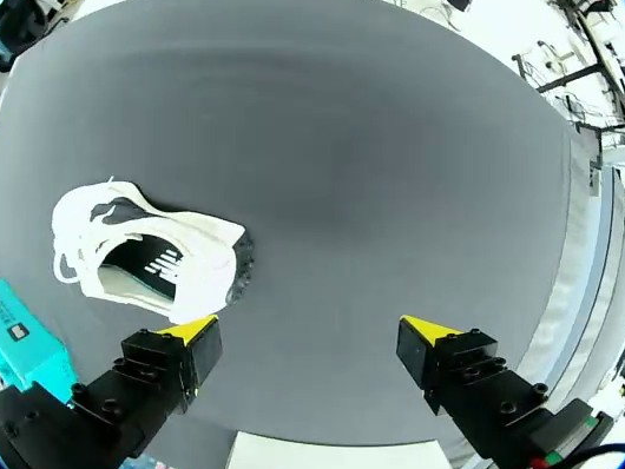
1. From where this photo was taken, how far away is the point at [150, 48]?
21.7 cm
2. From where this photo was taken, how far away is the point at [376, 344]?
27.9 cm
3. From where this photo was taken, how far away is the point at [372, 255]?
26.4 cm
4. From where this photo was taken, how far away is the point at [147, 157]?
24.0 cm
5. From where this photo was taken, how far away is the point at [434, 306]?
27.6 cm
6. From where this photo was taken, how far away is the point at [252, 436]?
29.3 cm
